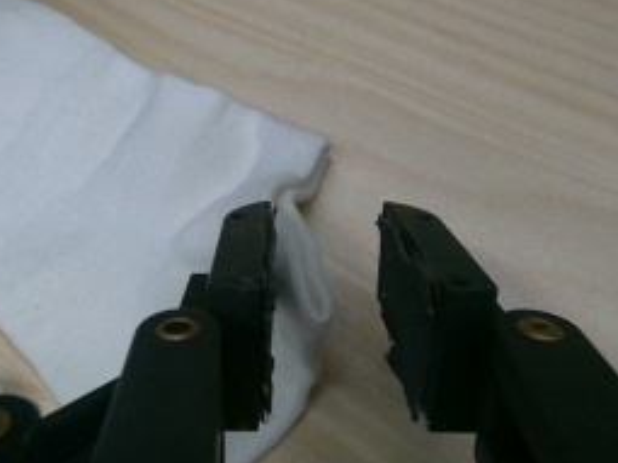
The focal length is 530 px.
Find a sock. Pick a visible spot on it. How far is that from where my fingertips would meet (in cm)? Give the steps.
Where the fingertips would meet: at (322, 243), depth ≈ 11.2 cm
Sock: at (52, 166), depth ≈ 14.8 cm
Forward = object depth − fingertip depth = 14.8 − 11.2 = 3.6 cm
Right of the fingertips ≈ -7.3 cm
Down from the fingertips ≈ -2.0 cm
Straight-line distance = √(forward² + right² + down²) = √(3.6² + (-7.3)² + (-2.0)²) = 8.4 cm
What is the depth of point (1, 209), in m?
0.143
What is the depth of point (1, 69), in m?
0.159
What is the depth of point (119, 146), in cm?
14.7
